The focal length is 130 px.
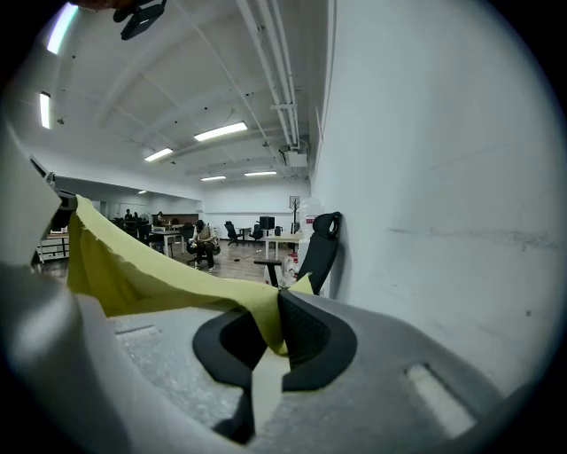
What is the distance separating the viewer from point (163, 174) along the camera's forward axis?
404.5 centimetres

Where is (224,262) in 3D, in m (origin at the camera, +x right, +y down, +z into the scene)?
(-1.481, 0.983, 3.264)

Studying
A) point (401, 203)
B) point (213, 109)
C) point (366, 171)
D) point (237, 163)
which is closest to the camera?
point (401, 203)

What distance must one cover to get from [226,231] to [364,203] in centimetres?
590.6

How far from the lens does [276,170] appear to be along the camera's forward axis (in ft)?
16.160

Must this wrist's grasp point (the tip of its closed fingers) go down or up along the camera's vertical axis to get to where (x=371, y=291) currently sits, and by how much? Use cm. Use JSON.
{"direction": "down", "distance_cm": 16.5}

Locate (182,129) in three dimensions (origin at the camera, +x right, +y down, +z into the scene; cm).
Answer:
(-272.9, -261.5, 268.1)

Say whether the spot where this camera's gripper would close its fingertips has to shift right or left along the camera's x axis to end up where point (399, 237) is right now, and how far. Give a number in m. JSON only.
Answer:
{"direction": "right", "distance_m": 0.290}

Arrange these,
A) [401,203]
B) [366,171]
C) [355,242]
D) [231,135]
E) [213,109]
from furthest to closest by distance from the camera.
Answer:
[231,135] > [213,109] > [355,242] > [366,171] > [401,203]

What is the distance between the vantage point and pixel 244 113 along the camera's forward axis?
8.223 feet

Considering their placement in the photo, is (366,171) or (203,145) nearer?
(366,171)

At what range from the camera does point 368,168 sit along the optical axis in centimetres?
40.8

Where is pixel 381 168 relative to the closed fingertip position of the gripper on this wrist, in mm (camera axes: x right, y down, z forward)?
(311, -224, 221)

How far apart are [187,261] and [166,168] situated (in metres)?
4.029

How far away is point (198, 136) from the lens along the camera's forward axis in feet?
7.138

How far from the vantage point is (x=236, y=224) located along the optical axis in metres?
5.554

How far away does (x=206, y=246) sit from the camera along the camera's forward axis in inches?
103.83

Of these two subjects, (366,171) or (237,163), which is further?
(237,163)

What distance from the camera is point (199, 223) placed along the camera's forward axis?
2.562 metres

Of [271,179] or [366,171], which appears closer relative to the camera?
[366,171]

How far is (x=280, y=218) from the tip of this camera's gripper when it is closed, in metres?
5.292

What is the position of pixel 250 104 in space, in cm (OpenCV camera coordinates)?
(-65.9, -258.6, 222.9)

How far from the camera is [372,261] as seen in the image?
0.379m

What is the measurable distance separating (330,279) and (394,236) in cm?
87.1

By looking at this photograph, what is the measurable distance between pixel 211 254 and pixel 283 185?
3783 millimetres

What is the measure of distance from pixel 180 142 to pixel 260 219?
149.43 inches

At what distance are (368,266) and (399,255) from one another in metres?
0.167
